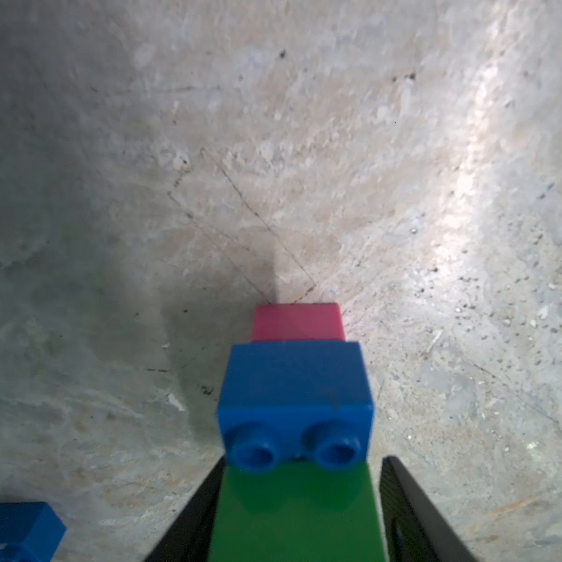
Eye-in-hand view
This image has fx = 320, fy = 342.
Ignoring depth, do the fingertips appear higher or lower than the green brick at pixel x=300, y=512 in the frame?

Higher

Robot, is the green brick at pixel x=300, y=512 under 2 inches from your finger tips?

Yes

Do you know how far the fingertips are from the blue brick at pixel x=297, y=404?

39 millimeters

